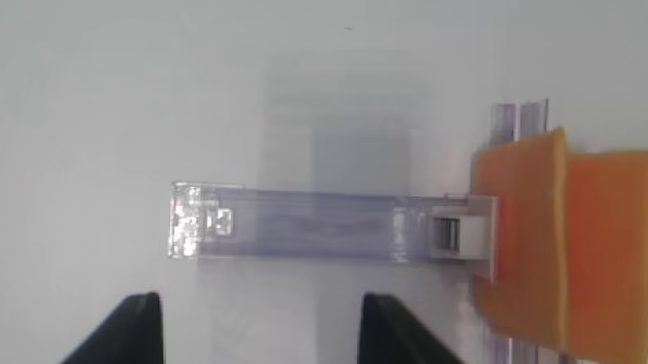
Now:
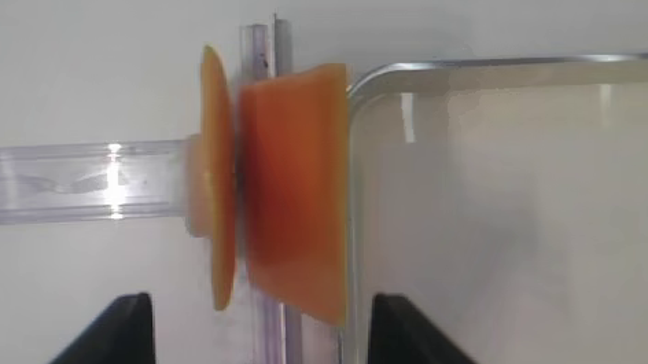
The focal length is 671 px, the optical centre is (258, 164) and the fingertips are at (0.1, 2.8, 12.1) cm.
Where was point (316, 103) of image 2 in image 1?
[632, 180]
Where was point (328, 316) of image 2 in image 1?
out of view
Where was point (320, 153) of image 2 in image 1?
[636, 221]
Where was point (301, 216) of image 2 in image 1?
[600, 273]
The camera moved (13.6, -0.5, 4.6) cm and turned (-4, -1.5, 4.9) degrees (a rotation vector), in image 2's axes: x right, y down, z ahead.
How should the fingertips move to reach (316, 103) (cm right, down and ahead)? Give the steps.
In image 1: (632, 180)
Lens distortion: small
Corrected for the turn = (632, 180) rotated by (4, 1.5, -4.9) degrees = (654, 100)
Shift in x = 654 - 316 = 338 px
Pixels from centre = 654 - 258 = 396 px
Depth = (focal length × move right - pixels from centre × move ahead) / shift = (671 × 13.6 - 396 × 4.6) / 338 = (9125.6 - 1821.6) / 338 = 7304 / 338 = 21.6 cm
Right of the camera = (x - centre x) × depth / focal length = (316 - 258) × 21.6 / 671 = 1.9 cm
Down from the camera = (y - centre y) × depth / focal length = (103 - 164) × 21.6 / 671 = -2.0 cm
Offset = (right, down, depth) - fingertips = (1.9, -2.0, 21.6) - (0.1, 2.8, 12.1) = (1.8, -4.8, 9.5) cm
Would closing now pinch that exact spot? no
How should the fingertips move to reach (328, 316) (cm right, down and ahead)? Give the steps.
In image 1: out of view, so can't triangulate
Depth by eye ≈ 23.0 cm
Right of the camera = (x - centre x) × depth / focal length = (328 - 258) × 23.0 / 671 = 2.4 cm
Down from the camera = (y - centre y) × depth / focal length = (316 - 164) × 23.0 / 671 = 5.2 cm
Offset = (right, down, depth) - fingertips = (2.4, 5.2, 23.0) - (0.1, 2.8, 12.1) = (2.3, 2.4, 10.9) cm
Would closing now pinch that exact spot? no
